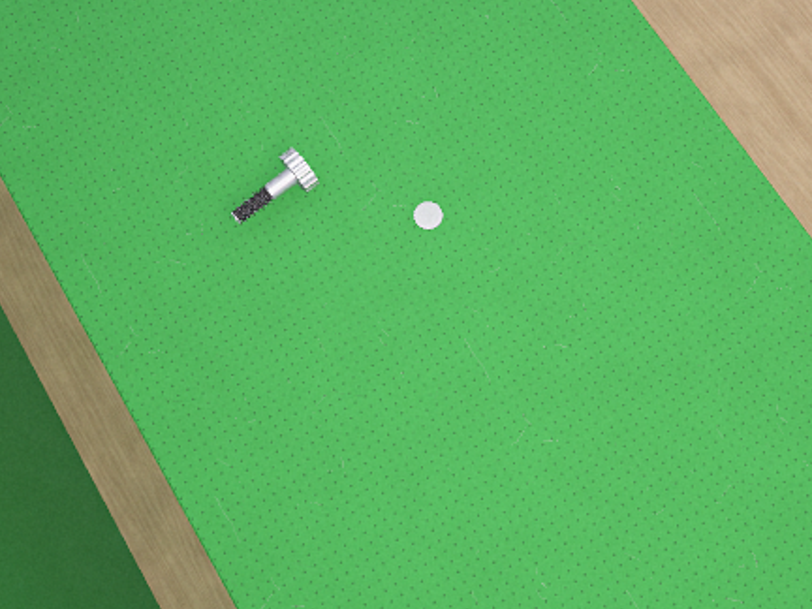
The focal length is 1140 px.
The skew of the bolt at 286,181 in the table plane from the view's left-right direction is 39 deg.
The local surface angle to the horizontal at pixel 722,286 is 0 deg.
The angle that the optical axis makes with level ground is 77 deg.
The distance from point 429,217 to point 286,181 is 12.2 centimetres.
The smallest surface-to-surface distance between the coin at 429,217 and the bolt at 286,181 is 8.3 centimetres.
